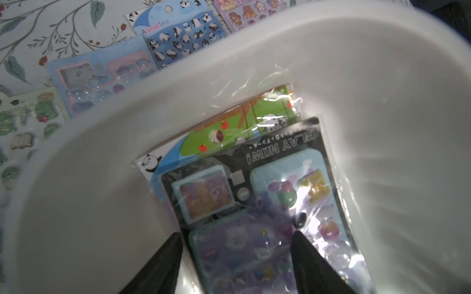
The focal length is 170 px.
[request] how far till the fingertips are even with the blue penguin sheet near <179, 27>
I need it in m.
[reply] 0.175m along the approach axis.
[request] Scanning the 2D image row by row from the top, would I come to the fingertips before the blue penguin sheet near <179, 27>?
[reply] No.
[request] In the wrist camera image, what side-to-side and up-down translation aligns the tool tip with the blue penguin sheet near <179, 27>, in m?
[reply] Move the gripper 0.067m to the left and 0.119m up.
